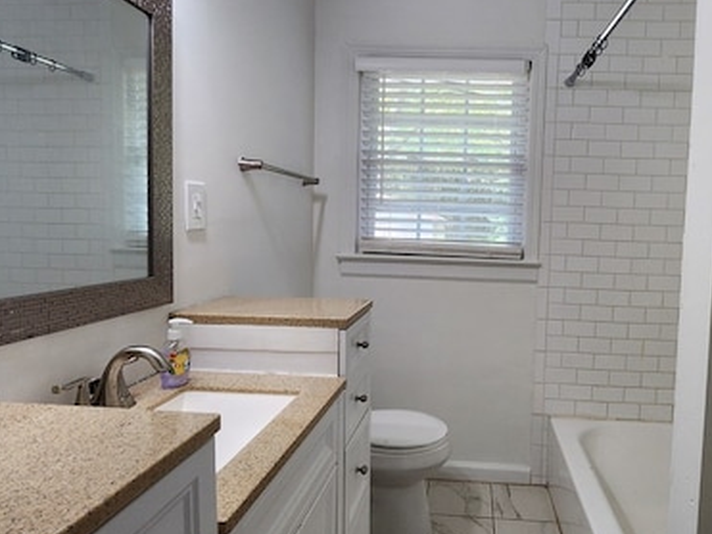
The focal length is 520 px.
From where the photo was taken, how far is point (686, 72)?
2.24 m

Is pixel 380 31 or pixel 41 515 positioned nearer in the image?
pixel 41 515

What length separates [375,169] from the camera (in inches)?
104

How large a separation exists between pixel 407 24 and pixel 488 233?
1093 millimetres

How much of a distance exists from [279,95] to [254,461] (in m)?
1.65

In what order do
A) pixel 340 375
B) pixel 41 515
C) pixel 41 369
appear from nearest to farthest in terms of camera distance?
pixel 41 515
pixel 41 369
pixel 340 375

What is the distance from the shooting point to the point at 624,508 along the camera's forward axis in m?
2.08

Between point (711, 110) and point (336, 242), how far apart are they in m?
1.95

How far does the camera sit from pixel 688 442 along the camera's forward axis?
0.97 metres

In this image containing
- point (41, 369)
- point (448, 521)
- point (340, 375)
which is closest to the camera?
point (41, 369)

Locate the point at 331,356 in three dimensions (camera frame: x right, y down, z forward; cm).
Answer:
(-6, 23, 141)

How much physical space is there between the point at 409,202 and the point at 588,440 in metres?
1.44

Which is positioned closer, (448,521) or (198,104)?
(198,104)

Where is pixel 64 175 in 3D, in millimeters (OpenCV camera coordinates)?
(-576, -186, 1166)

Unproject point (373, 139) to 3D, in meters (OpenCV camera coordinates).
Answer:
(0.10, -0.64, 2.63)

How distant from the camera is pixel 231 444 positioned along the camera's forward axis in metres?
1.21

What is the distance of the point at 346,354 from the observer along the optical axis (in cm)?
143

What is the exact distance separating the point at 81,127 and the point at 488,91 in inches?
73.2

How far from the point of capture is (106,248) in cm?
129

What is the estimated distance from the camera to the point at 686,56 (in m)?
2.24

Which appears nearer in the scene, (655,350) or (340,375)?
(340,375)

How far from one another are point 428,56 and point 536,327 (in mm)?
1430

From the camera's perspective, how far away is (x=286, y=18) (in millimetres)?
2253
